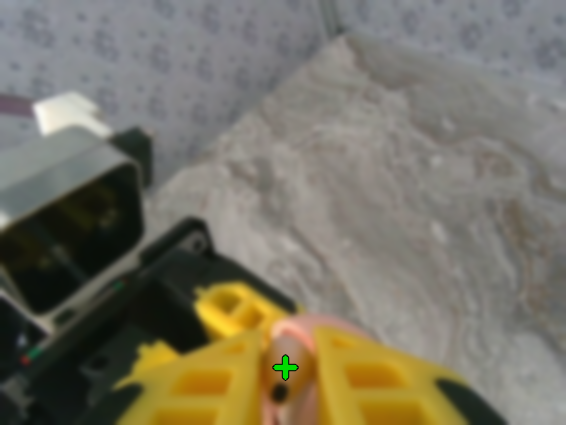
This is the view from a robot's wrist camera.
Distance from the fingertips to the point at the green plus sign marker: 0.011 metres.
